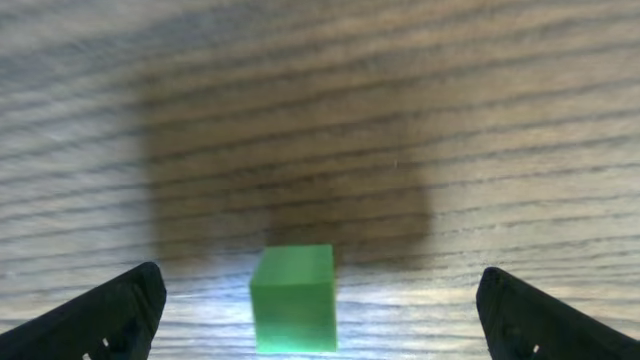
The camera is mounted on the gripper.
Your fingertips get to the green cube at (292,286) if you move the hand 0.8 centimeters to the left, 0.1 centimeters down and 0.1 centimeters back.
